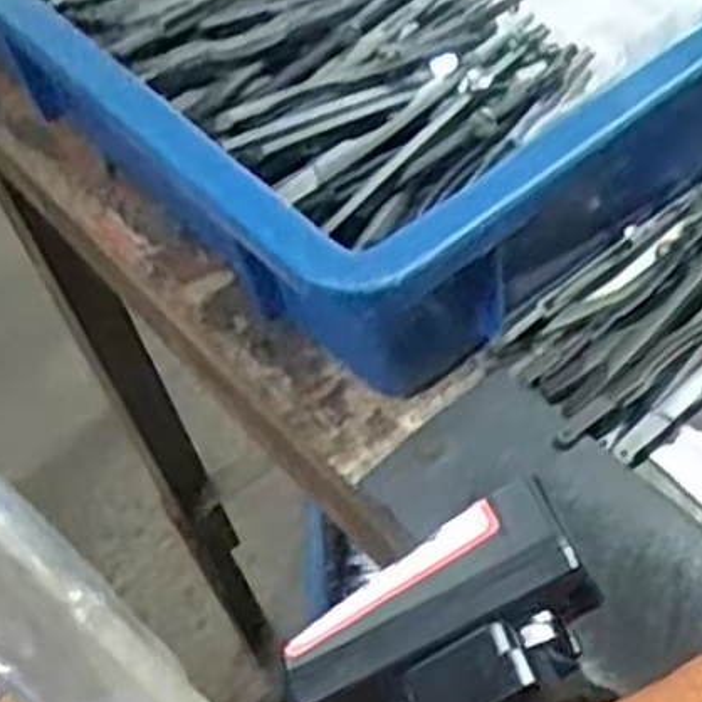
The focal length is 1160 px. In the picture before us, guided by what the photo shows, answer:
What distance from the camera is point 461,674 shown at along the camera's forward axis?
0.237 metres

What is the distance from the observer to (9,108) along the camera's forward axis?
19.62 inches

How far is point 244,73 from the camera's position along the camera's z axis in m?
0.387

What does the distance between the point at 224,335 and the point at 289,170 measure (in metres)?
0.066

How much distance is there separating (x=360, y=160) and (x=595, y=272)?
90 millimetres

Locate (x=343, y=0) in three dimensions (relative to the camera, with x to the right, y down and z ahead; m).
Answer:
(-0.002, -0.114, 0.379)

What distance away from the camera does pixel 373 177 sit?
13.74 inches

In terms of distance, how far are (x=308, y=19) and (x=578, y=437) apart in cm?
16.4

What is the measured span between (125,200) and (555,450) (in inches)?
8.08

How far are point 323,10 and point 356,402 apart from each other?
12.8cm

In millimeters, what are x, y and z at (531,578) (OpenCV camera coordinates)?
(38, 48, 243)

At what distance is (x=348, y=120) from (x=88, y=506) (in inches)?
33.40

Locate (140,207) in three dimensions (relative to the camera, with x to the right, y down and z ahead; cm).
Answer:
(-7.8, -5.4, 44.9)

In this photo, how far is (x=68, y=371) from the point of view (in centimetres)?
116.9

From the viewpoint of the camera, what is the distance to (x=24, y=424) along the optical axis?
1.200 meters

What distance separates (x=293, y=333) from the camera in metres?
0.385

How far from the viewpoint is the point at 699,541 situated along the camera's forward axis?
0.309 m

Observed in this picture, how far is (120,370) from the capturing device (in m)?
0.715
